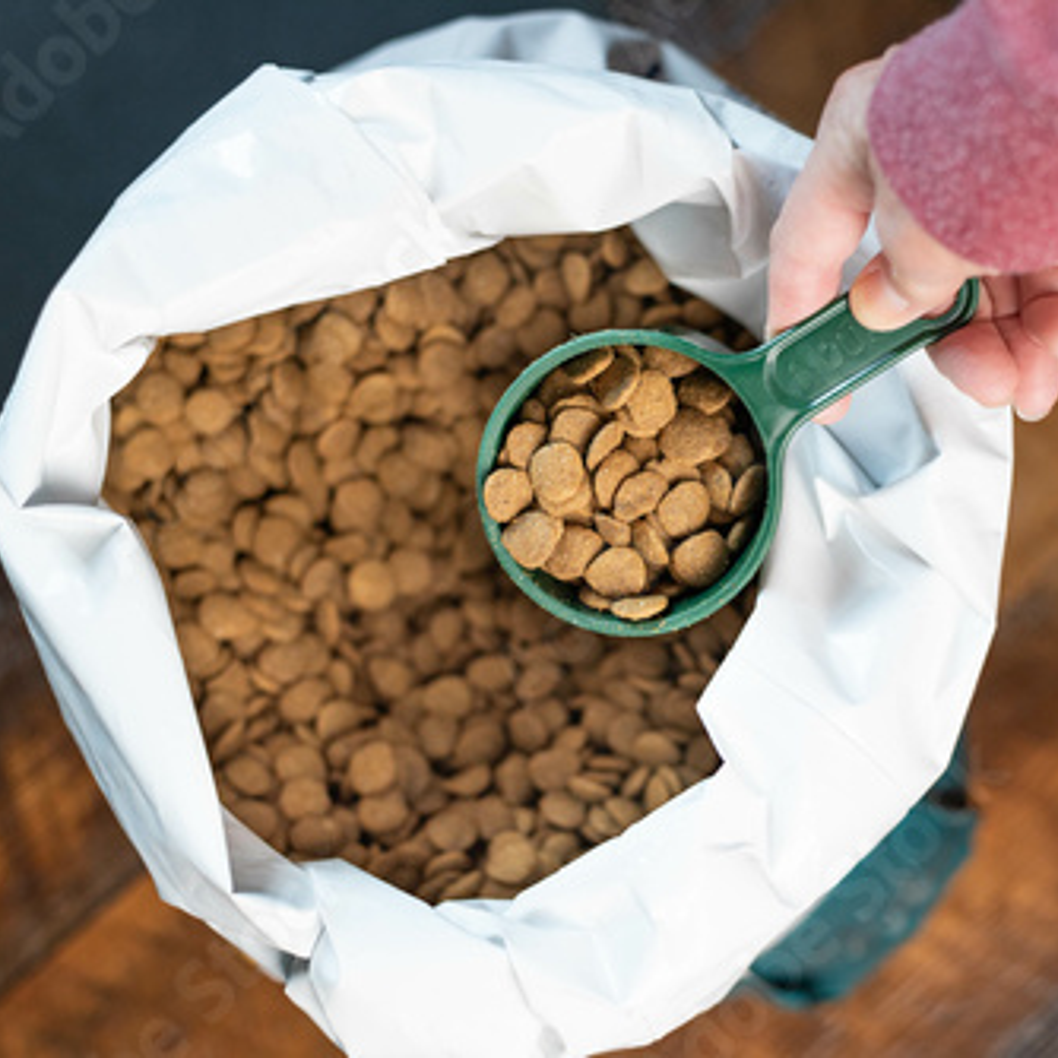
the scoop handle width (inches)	1.0
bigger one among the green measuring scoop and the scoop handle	green measuring scoop
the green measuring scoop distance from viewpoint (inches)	25.6
